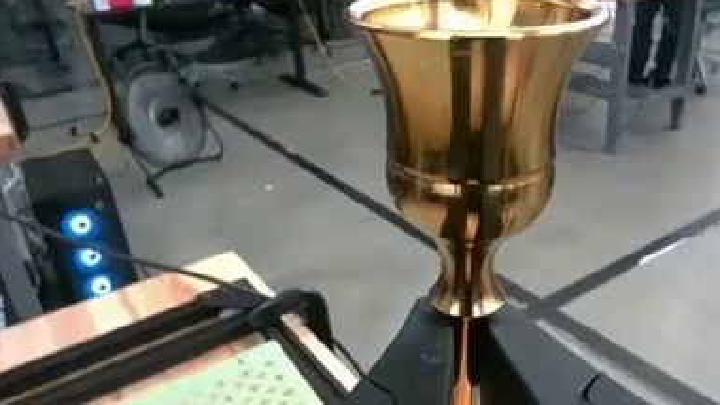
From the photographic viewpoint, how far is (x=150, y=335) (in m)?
0.642

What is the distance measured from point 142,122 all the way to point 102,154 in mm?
623

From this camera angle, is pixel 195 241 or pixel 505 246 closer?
pixel 505 246

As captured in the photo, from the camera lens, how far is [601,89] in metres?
3.265

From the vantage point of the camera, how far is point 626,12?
2.999 m

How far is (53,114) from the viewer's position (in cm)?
423.8

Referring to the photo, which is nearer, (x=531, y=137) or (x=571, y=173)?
(x=531, y=137)

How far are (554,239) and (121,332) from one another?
6.797 ft

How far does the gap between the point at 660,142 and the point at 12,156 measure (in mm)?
3039

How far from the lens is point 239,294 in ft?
2.231

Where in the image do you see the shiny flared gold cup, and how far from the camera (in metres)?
[475, 70], 0.077 metres

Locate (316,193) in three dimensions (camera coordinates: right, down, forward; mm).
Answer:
(-203, -39, 3028)

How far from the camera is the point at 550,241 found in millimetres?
2443

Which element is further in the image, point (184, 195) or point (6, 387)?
point (184, 195)

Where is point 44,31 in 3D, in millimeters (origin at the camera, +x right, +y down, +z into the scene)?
(-2060, -1119, 4280)

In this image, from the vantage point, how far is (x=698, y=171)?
2.902 meters

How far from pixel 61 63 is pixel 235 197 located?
2.120 m

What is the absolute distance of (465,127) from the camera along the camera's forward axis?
0.263ft
